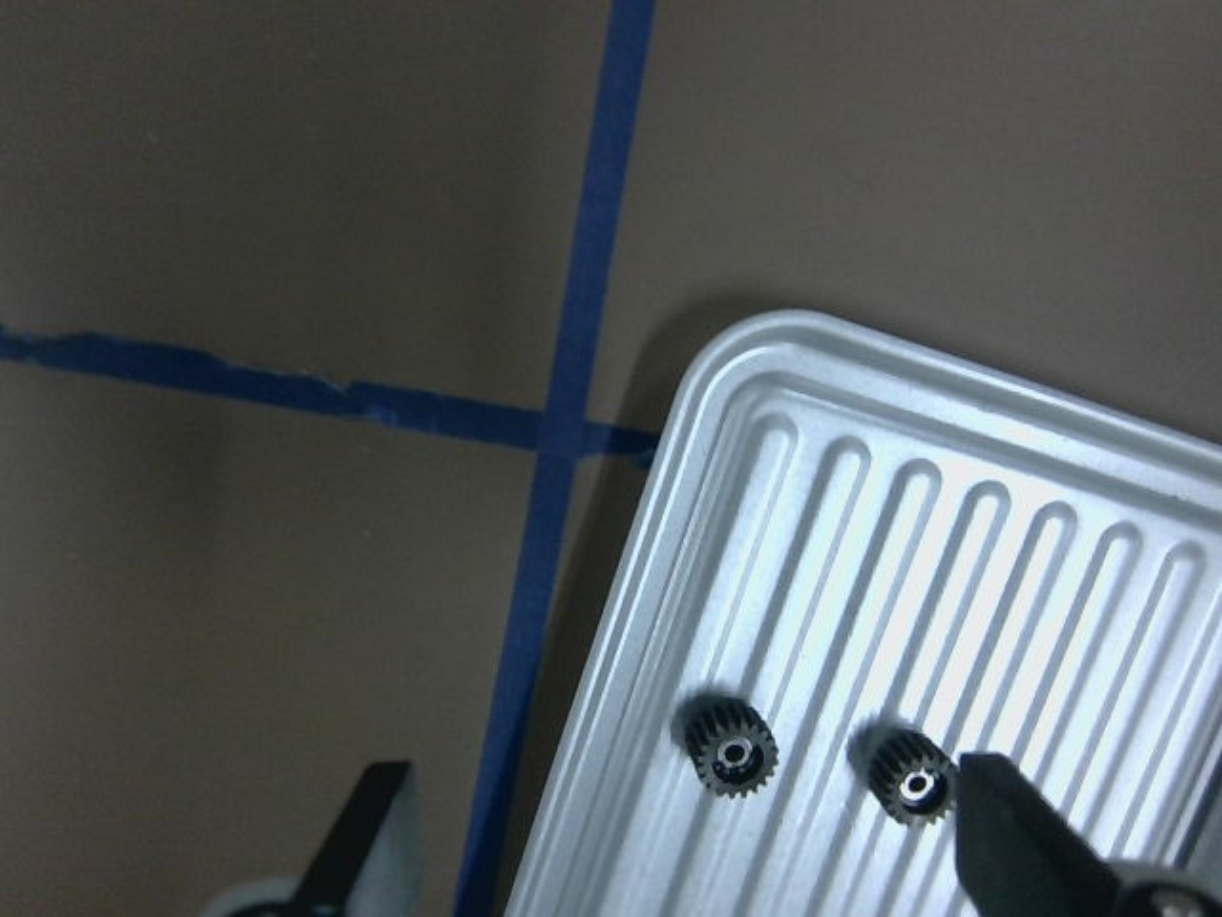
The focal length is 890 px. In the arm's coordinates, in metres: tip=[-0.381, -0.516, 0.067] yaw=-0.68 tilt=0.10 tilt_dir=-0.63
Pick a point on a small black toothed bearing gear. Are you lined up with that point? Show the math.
Small black toothed bearing gear: at (732, 746)
Where the gripper would land: (633, 653)
Error right in the image ≈ 0.026 m
Error up in the image ≈ -0.025 m
Image right, in the arm's axes = (cos(yaw), sin(yaw)) = (cos(-0.68), sin(-0.68)) = (0.778, -0.629)
Image up, in the arm's axes = (-sin(yaw), cos(yaw)) = (0.629, 0.778)
Move = error right × image right + error up × image up = 0.026 × (0.778, -0.629) + (-0.025) × (0.629, 0.778) = (0.005, -0.036) m
Goal = tip + move = (-0.381, -0.516) + (0.005, -0.036) = (-0.376, -0.552) m
Distance to move = √(0.005² + (-0.036)²) = 0.036 m
Lined up (within 0.02 m)? 0.036 ≥ 0.02, so no
